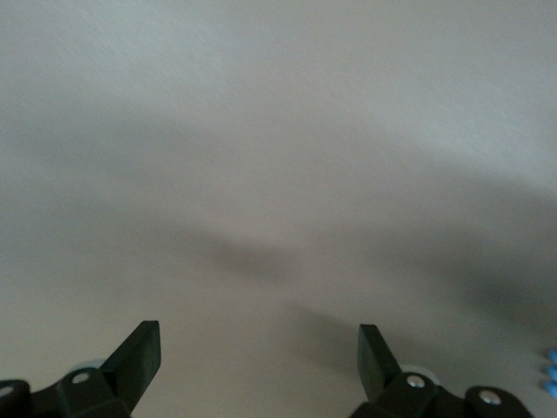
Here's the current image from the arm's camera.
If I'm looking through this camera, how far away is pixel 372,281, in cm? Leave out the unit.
25.8

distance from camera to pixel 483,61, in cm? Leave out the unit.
22.2

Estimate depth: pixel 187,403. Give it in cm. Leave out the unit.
28.9

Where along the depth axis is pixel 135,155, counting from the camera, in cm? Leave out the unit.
24.7

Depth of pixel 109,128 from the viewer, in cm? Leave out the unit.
24.4

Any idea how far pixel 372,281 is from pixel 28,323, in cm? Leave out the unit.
28.6

